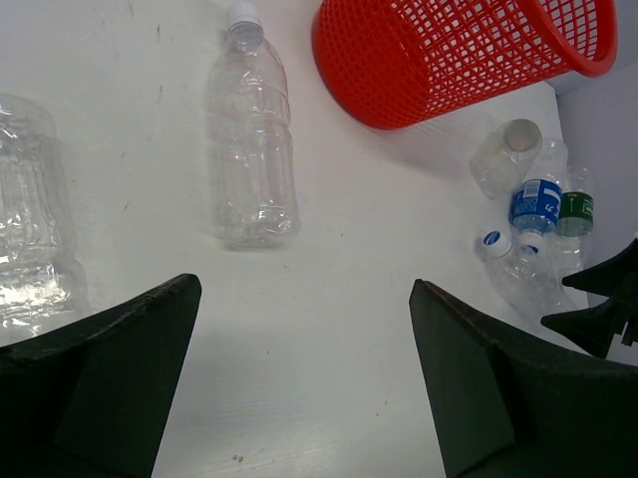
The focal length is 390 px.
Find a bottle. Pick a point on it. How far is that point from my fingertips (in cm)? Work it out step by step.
Where the fingertips would meet: pixel (303, 286), depth ~ 14.9 cm
Bottle: pixel (249, 109), depth ~ 36.4 cm
Ahead = object depth - fingertip depth = 36.4 - 14.9 = 21.5 cm
Right of the fingertips ~ -5.8 cm
Down from the fingertips ~ -14.1 cm
Straight-line distance = sqrt(ahead**2 + right**2 + down**2) = sqrt(21.5**2 + (-5.8)**2 + (-14.1)**2) = 26.4 cm
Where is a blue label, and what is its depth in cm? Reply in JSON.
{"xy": [539, 196], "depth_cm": 59.0}
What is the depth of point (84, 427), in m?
0.078
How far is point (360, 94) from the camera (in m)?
0.420
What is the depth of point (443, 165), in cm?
54.1
